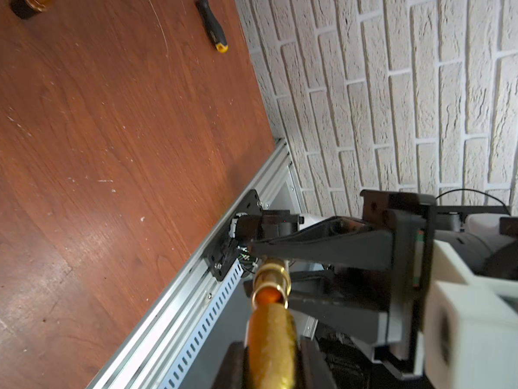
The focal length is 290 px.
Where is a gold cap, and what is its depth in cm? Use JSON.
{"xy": [272, 367], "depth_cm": 7.8}
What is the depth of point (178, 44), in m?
0.467
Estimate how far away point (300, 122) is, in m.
0.756
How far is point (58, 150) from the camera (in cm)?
31.6
